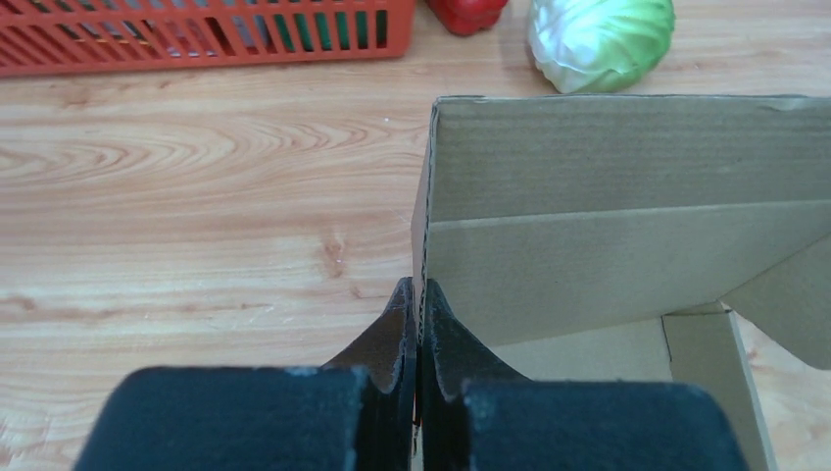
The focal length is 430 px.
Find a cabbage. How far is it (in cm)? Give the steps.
Position in the image: (600, 39)
Edge pixels: (530, 47), (669, 47)
Apparent size = 669 - 530 = 139 px
Real size ≈ 9.4 cm
Depth = focal length × real size / apparent size = 430 × 9.4 / 139 = 29.1 cm
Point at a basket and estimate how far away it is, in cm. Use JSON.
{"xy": [196, 44], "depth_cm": 31.7}
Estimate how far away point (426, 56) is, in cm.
35.6
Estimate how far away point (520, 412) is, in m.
0.032
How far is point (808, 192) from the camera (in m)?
0.150
